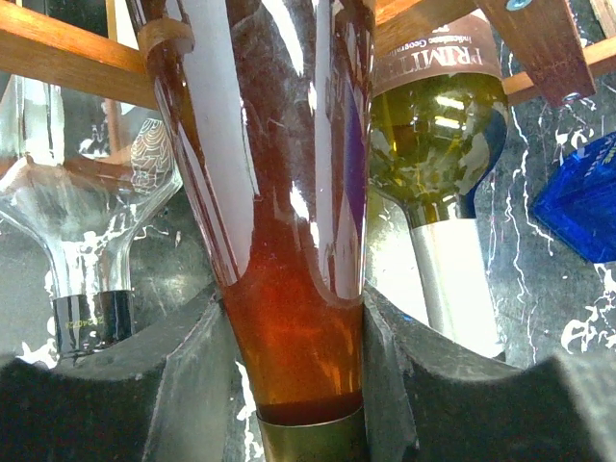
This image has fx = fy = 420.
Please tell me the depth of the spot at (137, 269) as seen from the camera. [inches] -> That's 9.6 in.
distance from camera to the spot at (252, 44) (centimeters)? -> Estimated at 9.1 cm.
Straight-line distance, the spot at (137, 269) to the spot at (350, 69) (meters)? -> My estimate is 0.192 m.
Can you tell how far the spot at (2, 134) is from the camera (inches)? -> About 5.8 in from the camera.
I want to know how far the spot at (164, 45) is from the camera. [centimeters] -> Somewhere near 9.5 cm.
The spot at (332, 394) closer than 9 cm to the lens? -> Nope
